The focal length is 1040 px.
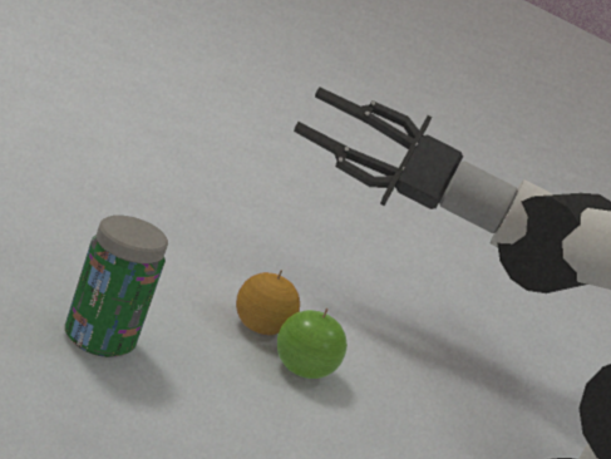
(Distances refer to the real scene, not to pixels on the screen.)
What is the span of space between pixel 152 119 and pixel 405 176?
53.5cm

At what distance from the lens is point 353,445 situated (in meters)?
0.951

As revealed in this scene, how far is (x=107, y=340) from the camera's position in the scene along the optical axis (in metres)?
0.923

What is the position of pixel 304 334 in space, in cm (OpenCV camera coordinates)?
(-0.1, 10.0, 99.6)

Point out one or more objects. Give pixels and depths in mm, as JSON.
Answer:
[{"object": "jar", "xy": [116, 286], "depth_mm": 901}]

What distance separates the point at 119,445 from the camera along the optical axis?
0.833m

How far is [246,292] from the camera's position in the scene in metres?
1.052

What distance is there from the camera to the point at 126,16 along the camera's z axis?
1976 mm

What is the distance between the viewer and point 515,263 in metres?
1.105

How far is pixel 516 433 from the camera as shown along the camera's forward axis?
108.1cm

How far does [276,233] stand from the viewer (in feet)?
4.338

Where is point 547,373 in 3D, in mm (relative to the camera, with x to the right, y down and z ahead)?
(291, 173, 1241)
